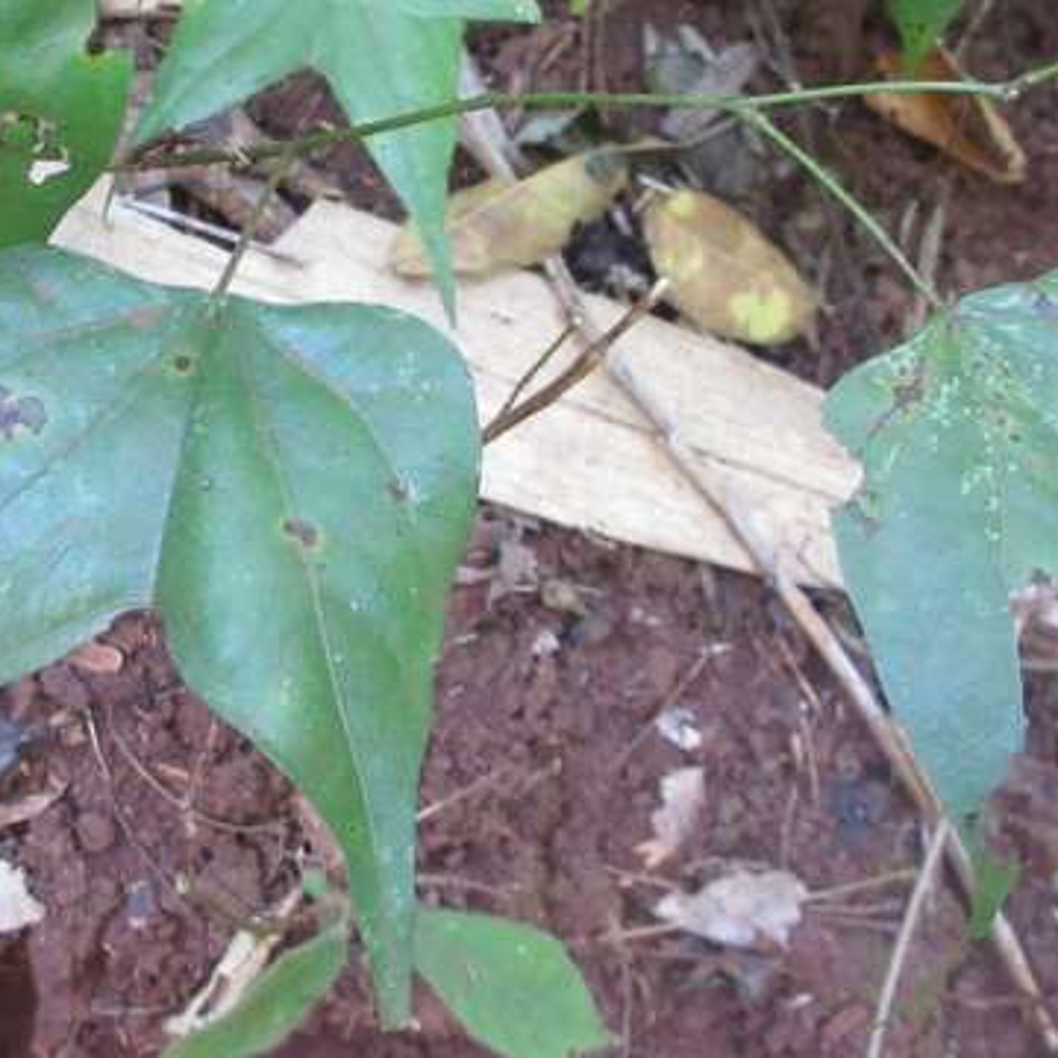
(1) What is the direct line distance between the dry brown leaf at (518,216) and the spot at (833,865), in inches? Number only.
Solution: 6.3
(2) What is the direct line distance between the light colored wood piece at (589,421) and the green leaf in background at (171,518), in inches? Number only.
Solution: 6.8
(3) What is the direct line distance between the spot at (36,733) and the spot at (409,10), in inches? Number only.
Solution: 6.5
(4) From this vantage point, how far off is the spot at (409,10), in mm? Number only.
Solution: 481
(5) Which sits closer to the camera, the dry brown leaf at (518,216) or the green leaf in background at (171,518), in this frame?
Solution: green leaf in background
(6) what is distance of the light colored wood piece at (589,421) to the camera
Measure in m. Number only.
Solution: 0.589
